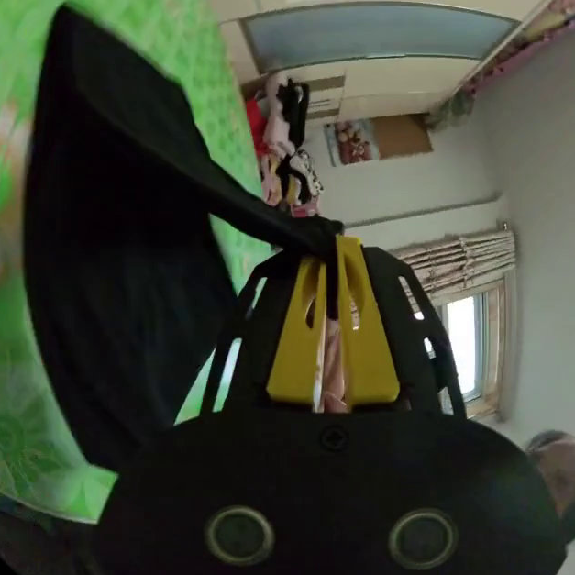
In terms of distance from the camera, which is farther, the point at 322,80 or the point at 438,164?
the point at 438,164

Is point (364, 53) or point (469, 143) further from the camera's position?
point (469, 143)

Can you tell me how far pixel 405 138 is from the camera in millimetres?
2534

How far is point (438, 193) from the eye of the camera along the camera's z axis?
259.2 cm

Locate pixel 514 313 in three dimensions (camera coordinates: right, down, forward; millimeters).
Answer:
(2818, 456, 2473)

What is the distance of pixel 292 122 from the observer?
4.833 ft

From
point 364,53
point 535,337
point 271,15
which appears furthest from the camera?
point 535,337

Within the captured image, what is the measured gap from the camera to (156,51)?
0.324 meters

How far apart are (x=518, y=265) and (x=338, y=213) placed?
7.782ft

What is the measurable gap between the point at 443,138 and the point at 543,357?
9.976ft

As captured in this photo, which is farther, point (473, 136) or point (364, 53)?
point (473, 136)

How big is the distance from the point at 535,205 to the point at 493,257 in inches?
30.64

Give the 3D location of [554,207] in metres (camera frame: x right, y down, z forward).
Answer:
(2.645, -0.675, 1.581)

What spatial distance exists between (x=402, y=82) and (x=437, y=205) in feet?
5.094

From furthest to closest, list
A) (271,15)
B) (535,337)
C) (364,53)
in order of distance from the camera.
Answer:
1. (535,337)
2. (364,53)
3. (271,15)

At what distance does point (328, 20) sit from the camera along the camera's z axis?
0.905 meters

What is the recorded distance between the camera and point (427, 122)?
234.7 cm

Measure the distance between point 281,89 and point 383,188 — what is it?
1806 millimetres

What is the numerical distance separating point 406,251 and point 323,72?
1928 mm

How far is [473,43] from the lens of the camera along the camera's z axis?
939mm

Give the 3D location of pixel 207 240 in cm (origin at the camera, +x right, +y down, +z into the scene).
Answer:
(-15.3, -8.5, 47.7)

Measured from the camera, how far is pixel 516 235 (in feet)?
7.441

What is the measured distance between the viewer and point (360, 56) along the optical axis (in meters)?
1.249
